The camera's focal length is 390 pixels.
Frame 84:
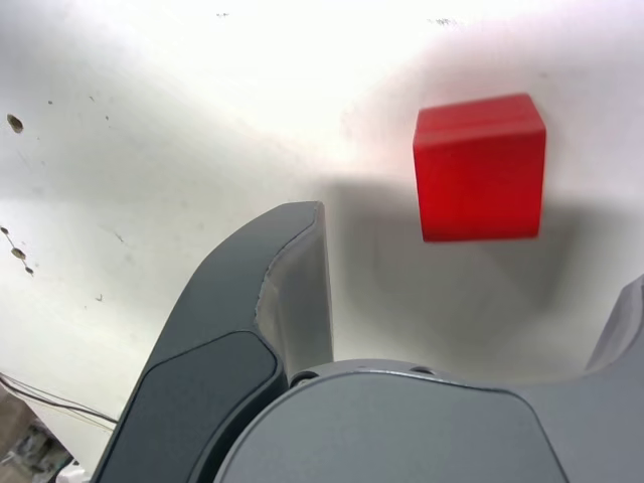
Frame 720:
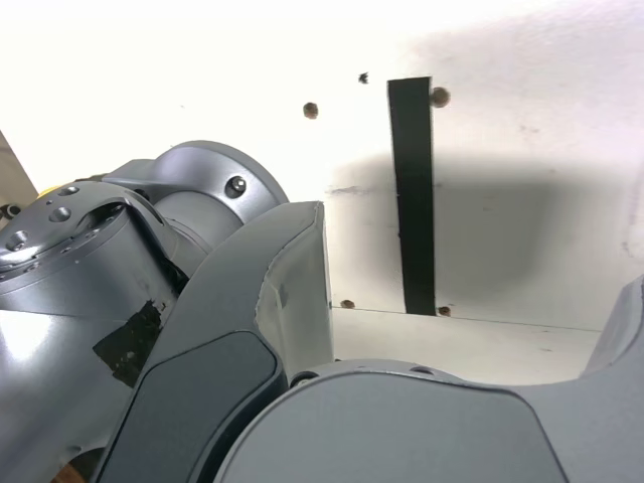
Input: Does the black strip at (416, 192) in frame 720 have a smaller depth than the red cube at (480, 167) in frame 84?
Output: nope
